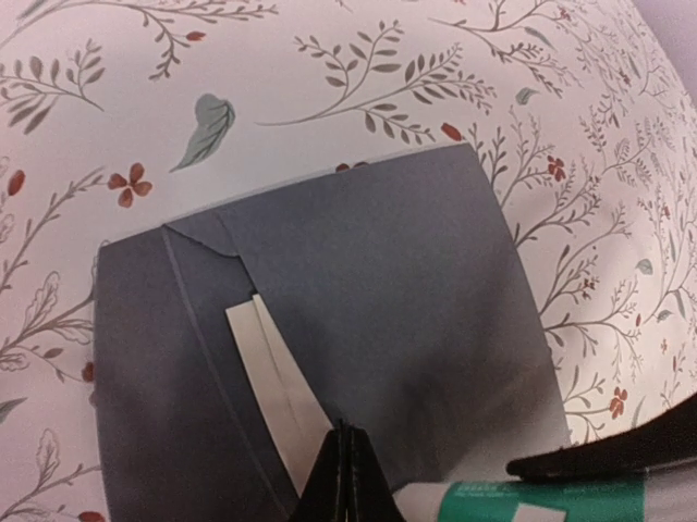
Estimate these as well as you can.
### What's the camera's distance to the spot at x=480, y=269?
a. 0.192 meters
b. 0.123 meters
b.

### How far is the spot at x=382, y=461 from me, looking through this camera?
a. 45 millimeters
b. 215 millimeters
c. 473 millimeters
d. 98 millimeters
d.

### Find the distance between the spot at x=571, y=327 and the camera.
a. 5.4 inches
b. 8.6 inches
a.

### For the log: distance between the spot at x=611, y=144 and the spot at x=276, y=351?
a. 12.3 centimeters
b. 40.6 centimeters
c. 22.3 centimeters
c.

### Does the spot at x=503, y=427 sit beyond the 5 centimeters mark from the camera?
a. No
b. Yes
b.

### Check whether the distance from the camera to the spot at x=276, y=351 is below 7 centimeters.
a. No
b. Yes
a.

